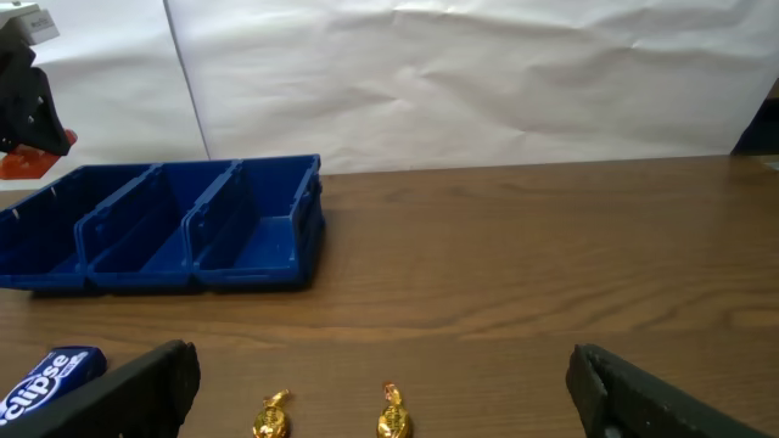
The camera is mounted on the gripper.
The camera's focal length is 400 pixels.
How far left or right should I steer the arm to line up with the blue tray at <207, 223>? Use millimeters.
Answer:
Left: 176 millimeters.
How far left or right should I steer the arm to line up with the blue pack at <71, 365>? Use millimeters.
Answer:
Left: 231 millimeters.
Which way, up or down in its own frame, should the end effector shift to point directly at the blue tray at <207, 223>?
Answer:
Down.
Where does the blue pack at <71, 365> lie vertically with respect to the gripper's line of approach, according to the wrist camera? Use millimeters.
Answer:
Down: 152 millimeters.
